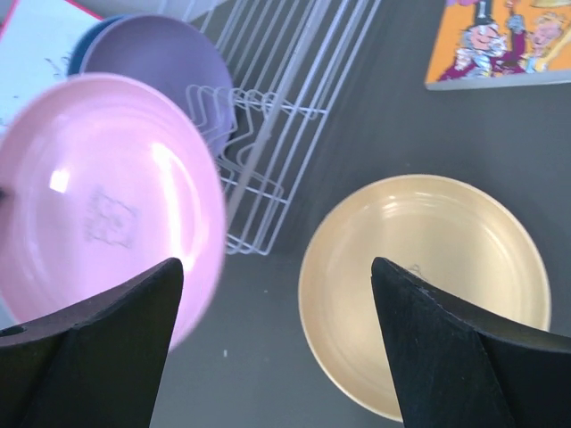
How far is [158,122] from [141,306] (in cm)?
16.2

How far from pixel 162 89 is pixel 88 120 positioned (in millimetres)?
201

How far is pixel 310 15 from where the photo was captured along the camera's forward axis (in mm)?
476

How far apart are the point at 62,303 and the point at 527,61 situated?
1.371 ft

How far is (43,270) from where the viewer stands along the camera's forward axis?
26.6 centimetres

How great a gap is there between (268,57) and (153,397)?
1.598 ft

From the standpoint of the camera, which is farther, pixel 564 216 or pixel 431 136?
pixel 431 136

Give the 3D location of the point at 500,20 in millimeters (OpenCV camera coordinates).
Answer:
(193, -177, 311)

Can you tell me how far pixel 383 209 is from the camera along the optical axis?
0.33 meters

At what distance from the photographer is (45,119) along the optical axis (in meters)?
0.25

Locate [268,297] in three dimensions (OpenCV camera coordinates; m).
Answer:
(-0.020, 0.091, 0.394)

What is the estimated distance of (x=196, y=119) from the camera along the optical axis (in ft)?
1.53

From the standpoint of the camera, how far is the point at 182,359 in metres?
0.45

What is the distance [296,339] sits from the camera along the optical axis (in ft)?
1.18

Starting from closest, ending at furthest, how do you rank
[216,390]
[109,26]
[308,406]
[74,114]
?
[74,114] → [308,406] → [109,26] → [216,390]

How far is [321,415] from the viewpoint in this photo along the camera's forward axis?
322mm

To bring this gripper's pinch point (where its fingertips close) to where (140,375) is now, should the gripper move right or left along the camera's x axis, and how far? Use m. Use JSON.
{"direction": "left", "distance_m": 0.040}

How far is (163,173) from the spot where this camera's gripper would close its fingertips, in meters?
0.13

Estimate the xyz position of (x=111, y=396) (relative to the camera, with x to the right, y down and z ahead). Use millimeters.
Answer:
(-44, 45, 86)

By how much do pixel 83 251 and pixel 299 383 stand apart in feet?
0.76

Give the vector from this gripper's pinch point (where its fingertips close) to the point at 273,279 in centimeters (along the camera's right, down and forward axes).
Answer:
(-1.0, 5.1, 24.7)

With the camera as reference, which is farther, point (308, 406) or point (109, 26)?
point (109, 26)

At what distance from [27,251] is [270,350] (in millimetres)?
242

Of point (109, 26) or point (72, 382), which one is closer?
point (72, 382)

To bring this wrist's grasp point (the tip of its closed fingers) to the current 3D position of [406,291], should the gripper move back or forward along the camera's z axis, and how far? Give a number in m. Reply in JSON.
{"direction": "back", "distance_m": 0.040}

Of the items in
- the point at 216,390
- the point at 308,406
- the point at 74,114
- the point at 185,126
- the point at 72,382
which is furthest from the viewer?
the point at 216,390

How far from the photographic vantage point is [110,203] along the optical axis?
258 mm
